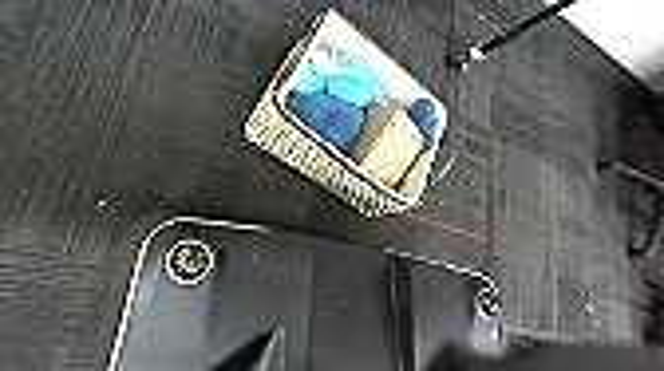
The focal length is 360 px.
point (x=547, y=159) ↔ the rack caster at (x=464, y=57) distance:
56.8 centimeters
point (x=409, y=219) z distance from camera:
98.4 centimeters
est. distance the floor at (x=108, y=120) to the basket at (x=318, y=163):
40.6 centimeters
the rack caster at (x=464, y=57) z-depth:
111.1 centimeters
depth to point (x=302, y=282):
51.6 centimeters
